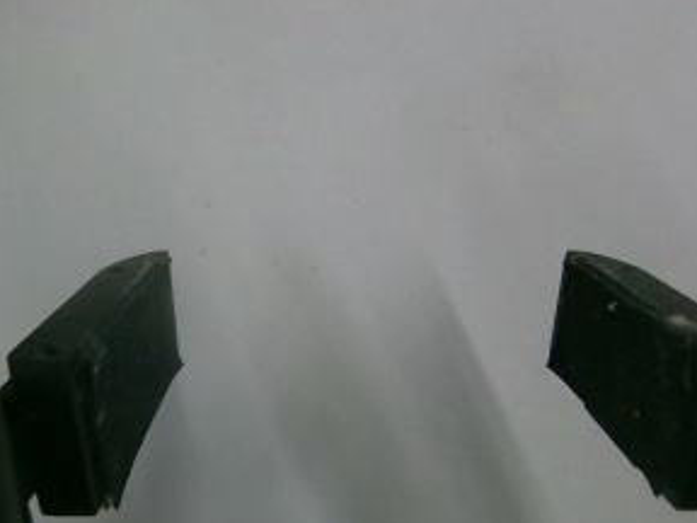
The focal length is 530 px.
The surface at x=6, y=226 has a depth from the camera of 13.5 cm.
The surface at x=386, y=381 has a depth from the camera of 12.7 cm.
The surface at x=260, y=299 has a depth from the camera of 13.3 cm.
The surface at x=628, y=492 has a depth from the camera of 12.3 cm.
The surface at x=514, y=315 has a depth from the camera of 13.5 cm.
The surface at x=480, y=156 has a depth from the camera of 15.0 cm.
